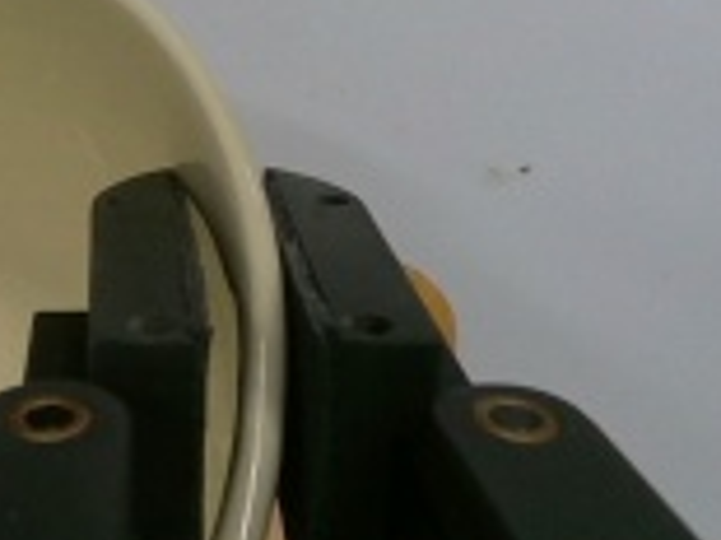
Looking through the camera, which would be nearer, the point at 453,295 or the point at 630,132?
the point at 453,295

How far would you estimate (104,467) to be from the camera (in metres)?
0.07

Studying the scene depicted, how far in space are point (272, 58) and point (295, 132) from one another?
20 mm

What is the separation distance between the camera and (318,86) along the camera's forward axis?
207 millimetres

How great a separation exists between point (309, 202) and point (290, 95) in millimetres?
109

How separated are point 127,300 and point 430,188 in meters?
0.12

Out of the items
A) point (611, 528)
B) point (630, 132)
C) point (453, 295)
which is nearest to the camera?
point (611, 528)

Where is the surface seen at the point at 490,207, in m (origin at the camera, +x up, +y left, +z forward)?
(0.012, -0.023, 0.198)

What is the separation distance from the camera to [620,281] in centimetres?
19.5

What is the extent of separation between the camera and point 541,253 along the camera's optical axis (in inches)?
7.68

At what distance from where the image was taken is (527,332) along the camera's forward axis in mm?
186

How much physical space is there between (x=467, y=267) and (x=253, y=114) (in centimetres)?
5.1

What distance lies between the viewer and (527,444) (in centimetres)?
7.3

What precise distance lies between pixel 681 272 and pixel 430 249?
0.04 m

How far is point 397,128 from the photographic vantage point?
205mm

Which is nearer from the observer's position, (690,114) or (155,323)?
(155,323)

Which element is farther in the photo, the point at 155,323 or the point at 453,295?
the point at 453,295

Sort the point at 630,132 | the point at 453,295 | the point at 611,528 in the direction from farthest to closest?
1. the point at 630,132
2. the point at 453,295
3. the point at 611,528

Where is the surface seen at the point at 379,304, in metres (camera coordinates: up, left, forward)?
(-0.003, -0.001, 0.083)

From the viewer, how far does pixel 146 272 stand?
86mm

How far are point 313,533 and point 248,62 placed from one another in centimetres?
14.4

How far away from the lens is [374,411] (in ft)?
0.26

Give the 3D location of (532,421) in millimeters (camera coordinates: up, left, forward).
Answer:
(-10, -11, 76)
